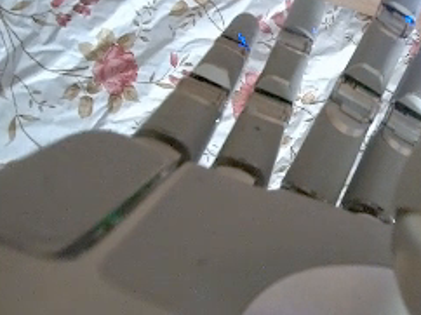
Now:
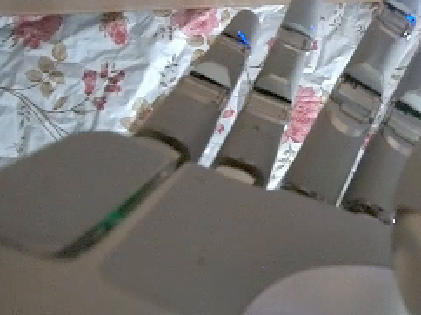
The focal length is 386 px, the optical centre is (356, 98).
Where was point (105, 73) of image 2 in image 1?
out of view
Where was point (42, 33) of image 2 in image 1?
out of view
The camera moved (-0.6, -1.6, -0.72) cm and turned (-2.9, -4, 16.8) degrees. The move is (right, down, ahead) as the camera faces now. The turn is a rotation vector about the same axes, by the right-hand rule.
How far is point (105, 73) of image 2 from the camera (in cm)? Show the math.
Same point in image 1: out of view, so can't triangulate
Depth ~ 49.6 cm
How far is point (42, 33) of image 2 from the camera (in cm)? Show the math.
Same point in image 1: out of view, so can't triangulate
Depth ~ 48.4 cm
